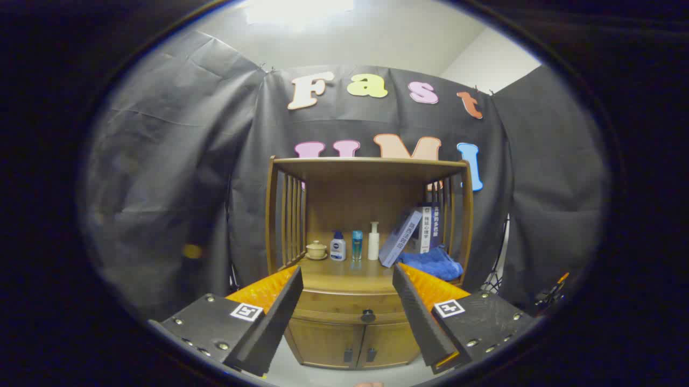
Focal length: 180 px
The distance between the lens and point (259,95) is 0.768 m.
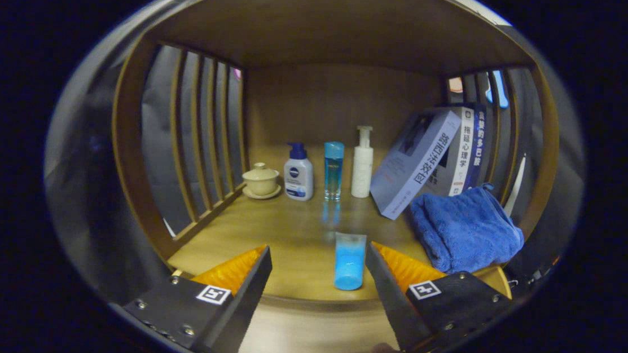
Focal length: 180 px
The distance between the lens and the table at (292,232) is 0.288 m.
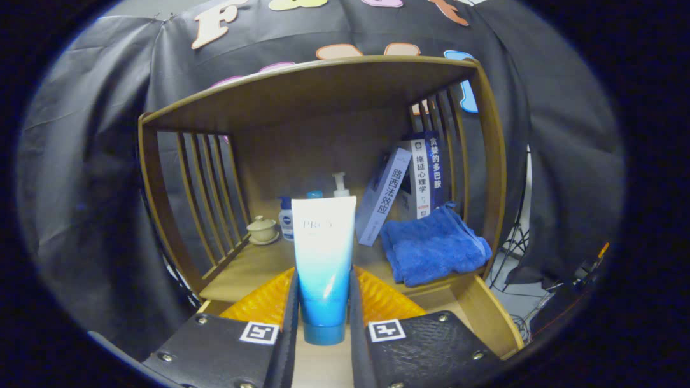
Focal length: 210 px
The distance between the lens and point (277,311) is 0.079 m.
